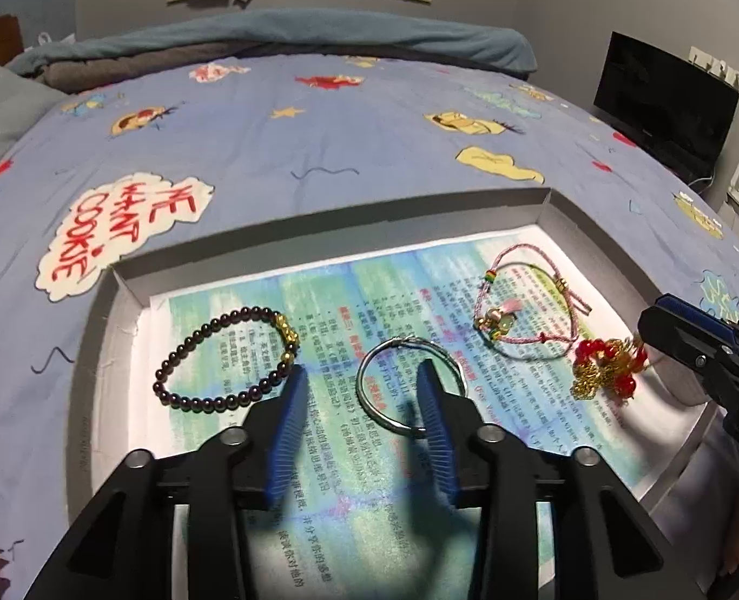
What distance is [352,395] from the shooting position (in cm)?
13.9

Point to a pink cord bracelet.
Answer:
[529,312]

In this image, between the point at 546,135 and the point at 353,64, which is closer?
the point at 546,135

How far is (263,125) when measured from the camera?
0.341 meters

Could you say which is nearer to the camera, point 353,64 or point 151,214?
point 151,214

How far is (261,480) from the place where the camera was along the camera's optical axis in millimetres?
66

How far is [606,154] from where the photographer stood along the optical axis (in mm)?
437

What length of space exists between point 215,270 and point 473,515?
16.9cm

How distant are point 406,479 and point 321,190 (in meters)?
0.207

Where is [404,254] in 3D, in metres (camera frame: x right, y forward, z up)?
(0.021, 0.197, 0.027)

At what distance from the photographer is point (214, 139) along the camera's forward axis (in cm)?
30.9

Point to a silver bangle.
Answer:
(409,384)

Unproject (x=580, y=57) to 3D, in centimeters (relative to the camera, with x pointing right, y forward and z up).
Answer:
(117.2, 118.1, 132.0)

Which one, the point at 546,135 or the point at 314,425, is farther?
the point at 546,135

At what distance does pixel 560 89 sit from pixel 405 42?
1277 millimetres

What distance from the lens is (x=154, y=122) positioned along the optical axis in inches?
13.74

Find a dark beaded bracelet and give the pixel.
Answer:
[225,360]

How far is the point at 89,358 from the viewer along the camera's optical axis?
10.6cm

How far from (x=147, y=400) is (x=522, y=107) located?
73.1 cm

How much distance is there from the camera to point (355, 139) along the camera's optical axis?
320 mm

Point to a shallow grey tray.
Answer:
[342,214]

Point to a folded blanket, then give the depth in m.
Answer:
(284, 36), 0.704 m

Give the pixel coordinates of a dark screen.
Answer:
(666, 100)
